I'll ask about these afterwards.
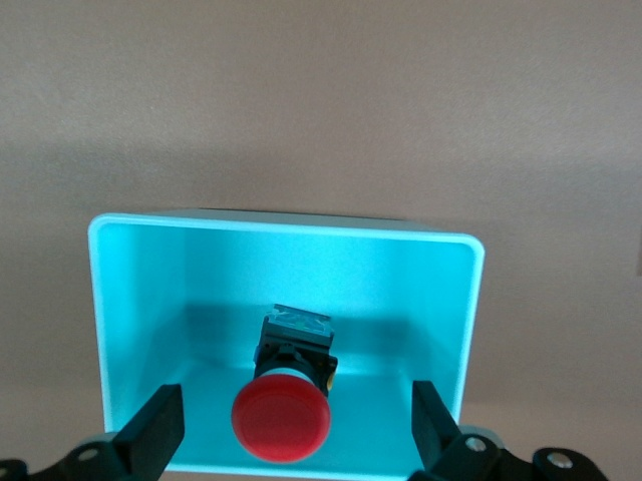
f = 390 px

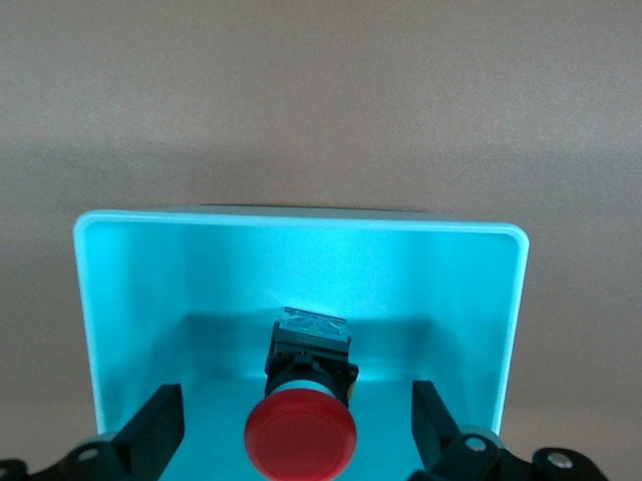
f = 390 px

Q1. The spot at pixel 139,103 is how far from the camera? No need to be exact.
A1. about 178 mm

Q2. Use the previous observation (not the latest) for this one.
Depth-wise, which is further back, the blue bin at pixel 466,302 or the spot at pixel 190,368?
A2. the spot at pixel 190,368

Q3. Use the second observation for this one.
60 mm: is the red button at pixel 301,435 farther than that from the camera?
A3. yes

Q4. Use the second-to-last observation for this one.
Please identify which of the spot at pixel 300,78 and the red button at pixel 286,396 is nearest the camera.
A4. the red button at pixel 286,396

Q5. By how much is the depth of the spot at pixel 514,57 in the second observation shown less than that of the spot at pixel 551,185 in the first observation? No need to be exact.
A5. 29 mm

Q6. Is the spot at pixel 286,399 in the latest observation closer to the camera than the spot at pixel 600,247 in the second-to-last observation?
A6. yes

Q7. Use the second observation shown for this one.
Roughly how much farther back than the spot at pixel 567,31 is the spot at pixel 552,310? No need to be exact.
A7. about 30 mm

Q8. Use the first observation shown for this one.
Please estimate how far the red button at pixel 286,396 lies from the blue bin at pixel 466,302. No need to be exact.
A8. about 76 mm

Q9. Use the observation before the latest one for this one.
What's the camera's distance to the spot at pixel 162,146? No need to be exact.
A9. about 201 mm

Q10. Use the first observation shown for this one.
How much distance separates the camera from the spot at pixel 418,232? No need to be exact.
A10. about 140 mm

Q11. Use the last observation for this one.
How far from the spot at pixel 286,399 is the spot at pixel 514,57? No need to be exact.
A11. about 174 mm

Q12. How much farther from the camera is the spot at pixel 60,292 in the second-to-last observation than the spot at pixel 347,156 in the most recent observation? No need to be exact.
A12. 35 mm

